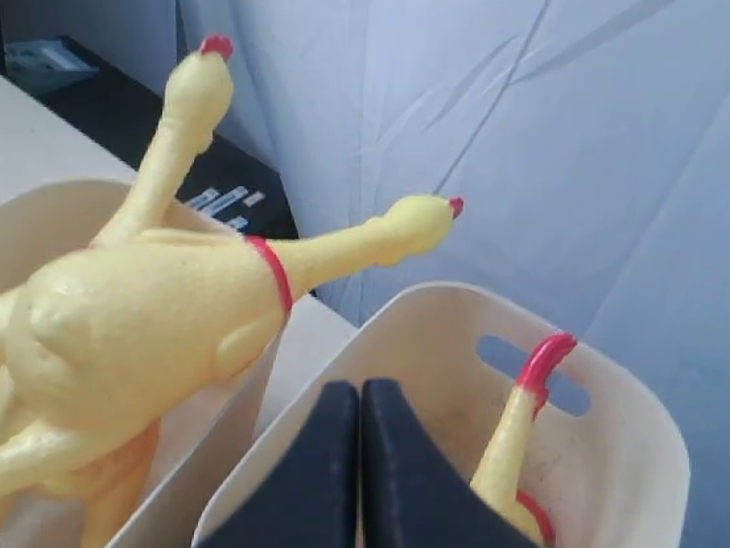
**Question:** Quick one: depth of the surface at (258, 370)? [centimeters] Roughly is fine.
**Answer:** 33 centimeters

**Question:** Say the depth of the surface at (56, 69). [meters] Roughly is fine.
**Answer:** 1.10 meters

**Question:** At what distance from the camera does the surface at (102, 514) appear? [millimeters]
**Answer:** 330 millimeters

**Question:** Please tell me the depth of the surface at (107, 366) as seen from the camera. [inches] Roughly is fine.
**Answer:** 10 inches

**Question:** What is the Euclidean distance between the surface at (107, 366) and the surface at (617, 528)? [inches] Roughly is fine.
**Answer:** 11 inches

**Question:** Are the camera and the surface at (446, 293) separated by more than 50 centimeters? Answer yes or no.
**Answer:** No

